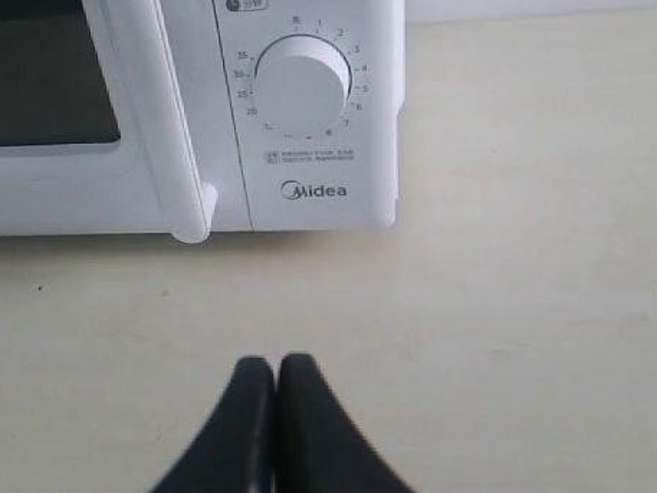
Between the spot at x=430, y=265 and the spot at x=611, y=78, the one that comes first in depth is the spot at x=430, y=265.
The estimated depth of the spot at x=568, y=132 from the camera is fifty centimetres.
The z-distance from the camera to the spot at x=595, y=143 is forty-nine centimetres.
The direct distance between the spot at x=595, y=143 and the spot at x=568, y=132 works out to two centimetres.
Looking at the spot at x=295, y=85 and the spot at x=118, y=288, the one further back is the spot at x=118, y=288.
The distance between the lens and the spot at x=331, y=209 is thirty-nine centimetres.
